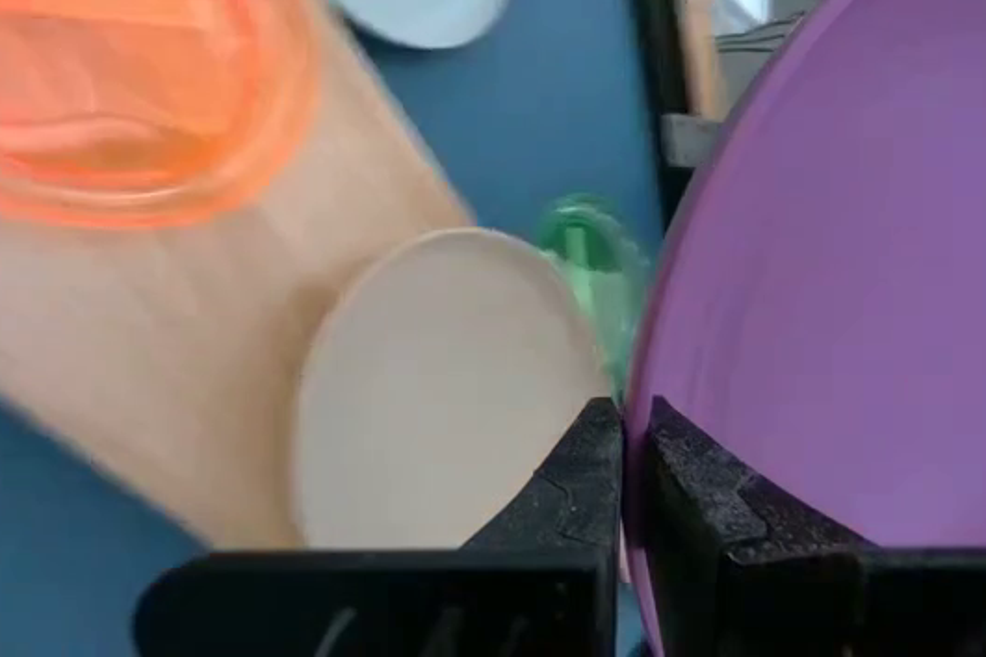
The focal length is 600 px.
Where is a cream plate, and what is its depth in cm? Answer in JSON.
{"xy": [446, 386], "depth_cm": 31.2}
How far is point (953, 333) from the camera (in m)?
0.13
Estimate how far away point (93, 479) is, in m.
0.22
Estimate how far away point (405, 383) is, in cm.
29.2
